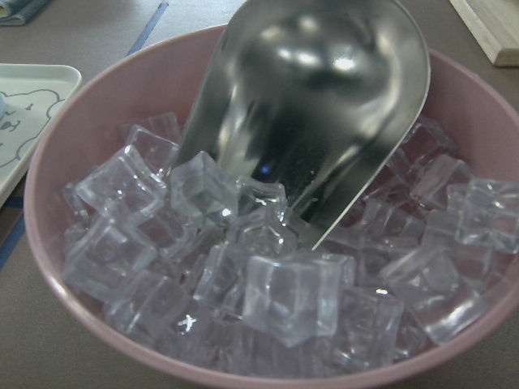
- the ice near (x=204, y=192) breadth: 1.4 inches
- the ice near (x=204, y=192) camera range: 6.5 inches
